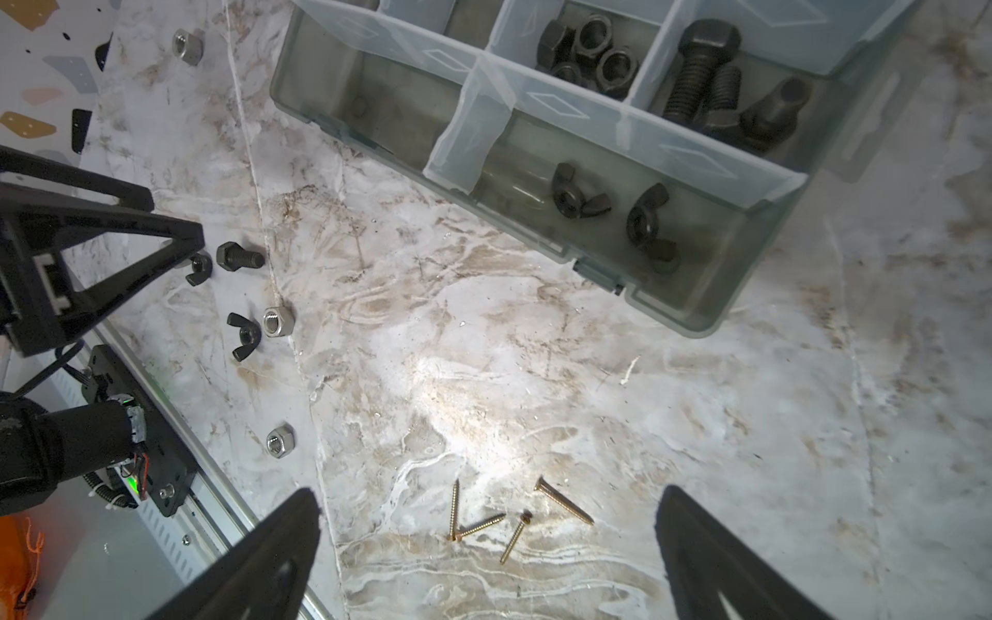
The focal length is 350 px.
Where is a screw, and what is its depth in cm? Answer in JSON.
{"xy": [525, 517], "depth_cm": 22.8}
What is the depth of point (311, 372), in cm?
29.4
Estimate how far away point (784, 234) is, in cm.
17.7
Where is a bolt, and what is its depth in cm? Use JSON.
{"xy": [235, 257], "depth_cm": 30.2}
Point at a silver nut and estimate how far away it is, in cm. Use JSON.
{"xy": [277, 321], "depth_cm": 30.0}
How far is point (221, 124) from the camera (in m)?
0.325
